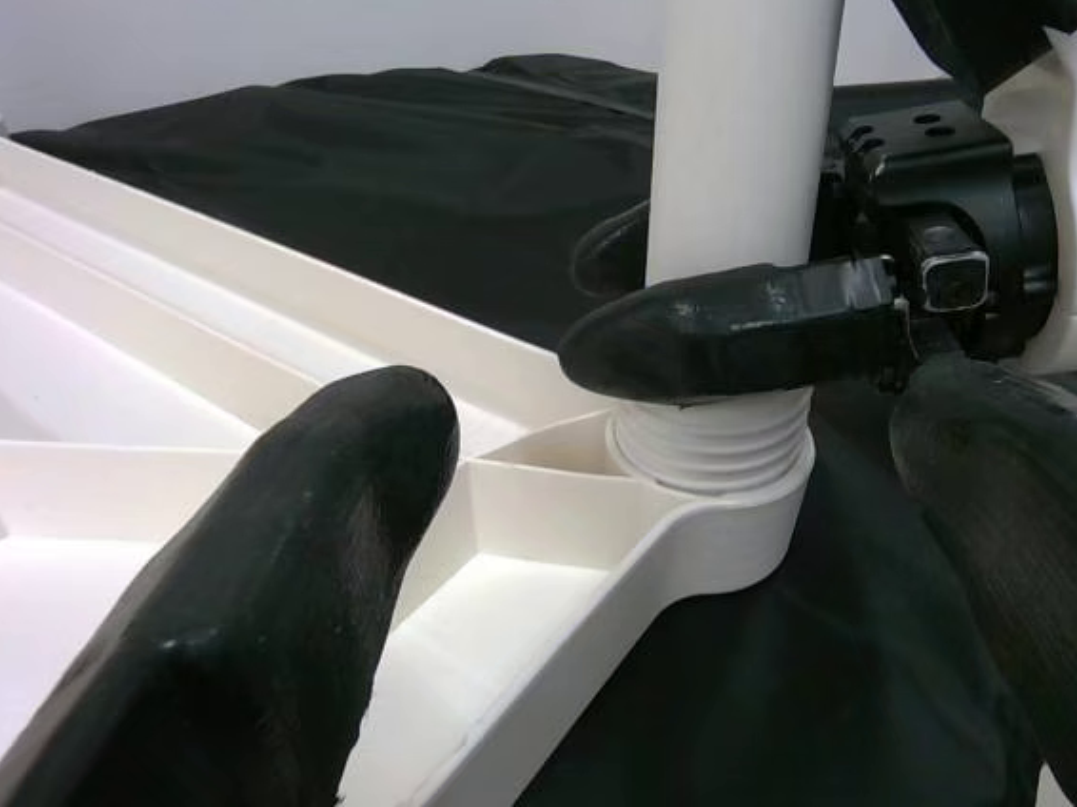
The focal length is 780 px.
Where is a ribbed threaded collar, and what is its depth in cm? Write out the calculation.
Pixel: (710, 457)
Opposite edges: (610, 453), (811, 441)
Size in the image = √((811 - 610)² + (453 - 441)²) = 201 px
Physical size ≈ 5.0 cm
Distance = focal length · physical size / size in the image = 780 · 5.0 / 201 = 19.4 cm
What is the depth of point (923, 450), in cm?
9.1
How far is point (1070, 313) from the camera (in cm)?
15.1
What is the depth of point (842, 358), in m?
0.152
